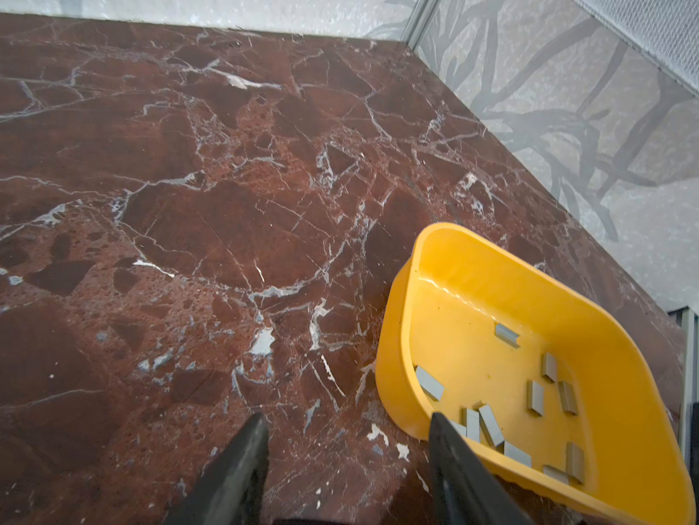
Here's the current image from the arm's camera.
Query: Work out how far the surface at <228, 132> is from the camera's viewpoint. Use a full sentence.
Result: The surface at <228, 132> lies at roughly 0.299 m from the camera.
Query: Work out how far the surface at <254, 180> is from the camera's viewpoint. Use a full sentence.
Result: The surface at <254, 180> lies at roughly 0.282 m from the camera.
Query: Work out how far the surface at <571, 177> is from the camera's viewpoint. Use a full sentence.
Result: The surface at <571, 177> lies at roughly 0.565 m from the camera.
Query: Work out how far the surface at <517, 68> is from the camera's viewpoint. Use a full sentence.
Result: The surface at <517, 68> lies at roughly 0.567 m from the camera.
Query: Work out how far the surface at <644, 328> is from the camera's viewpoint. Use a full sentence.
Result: The surface at <644, 328> lies at roughly 0.426 m from the camera.
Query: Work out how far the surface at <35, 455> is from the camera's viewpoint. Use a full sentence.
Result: The surface at <35, 455> lies at roughly 0.144 m from the camera.
